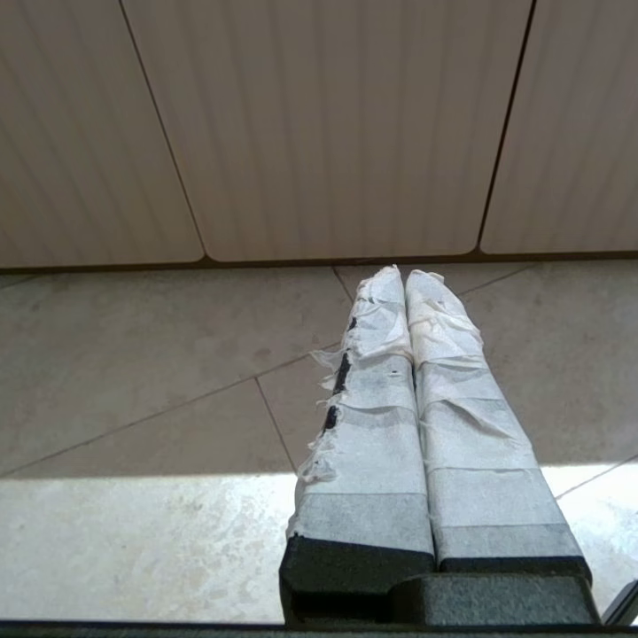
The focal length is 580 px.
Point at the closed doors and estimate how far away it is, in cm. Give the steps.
Position in the image: (329, 123)
Edges: (165, 130), (500, 130)
Apparent size = 500 - 165 = 335 px
Physical size: about 41.9 cm
Depth = focal length * physical size / apparent size = 580 * 41.9 / 335 = 72.5 cm
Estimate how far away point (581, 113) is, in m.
0.71
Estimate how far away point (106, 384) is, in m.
0.85
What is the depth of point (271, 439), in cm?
80.5
